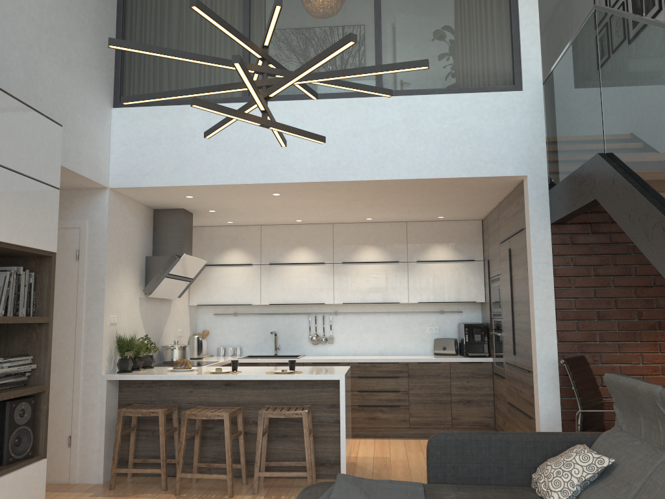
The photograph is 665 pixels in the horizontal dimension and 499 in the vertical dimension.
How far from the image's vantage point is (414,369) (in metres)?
6.24

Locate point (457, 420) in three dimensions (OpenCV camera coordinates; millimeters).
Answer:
(1333, 1818, 6142)

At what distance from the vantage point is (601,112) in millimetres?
3558

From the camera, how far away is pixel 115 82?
4995mm

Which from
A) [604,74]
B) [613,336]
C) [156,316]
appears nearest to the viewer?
[604,74]

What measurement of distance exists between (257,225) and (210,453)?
9.44ft

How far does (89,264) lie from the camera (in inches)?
189

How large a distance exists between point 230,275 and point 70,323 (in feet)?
7.52

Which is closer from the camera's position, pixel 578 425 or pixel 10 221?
pixel 10 221

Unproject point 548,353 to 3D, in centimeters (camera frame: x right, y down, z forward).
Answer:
(165, 79, 440)

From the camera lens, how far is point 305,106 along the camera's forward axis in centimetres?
480

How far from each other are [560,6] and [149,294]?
664 cm

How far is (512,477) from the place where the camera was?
309 centimetres

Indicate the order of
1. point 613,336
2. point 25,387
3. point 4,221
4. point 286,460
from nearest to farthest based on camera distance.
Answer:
point 4,221 < point 25,387 < point 613,336 < point 286,460

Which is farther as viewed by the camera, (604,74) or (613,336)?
(613,336)

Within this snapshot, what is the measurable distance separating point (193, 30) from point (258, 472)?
370 cm

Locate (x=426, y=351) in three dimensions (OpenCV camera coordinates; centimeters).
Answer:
(111, 121, 682)

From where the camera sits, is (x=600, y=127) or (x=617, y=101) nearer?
(x=617, y=101)

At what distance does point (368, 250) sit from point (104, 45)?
3452 mm

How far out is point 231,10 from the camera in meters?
5.01

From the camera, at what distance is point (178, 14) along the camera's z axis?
16.6ft

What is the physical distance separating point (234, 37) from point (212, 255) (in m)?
5.09

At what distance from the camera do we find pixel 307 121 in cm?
478
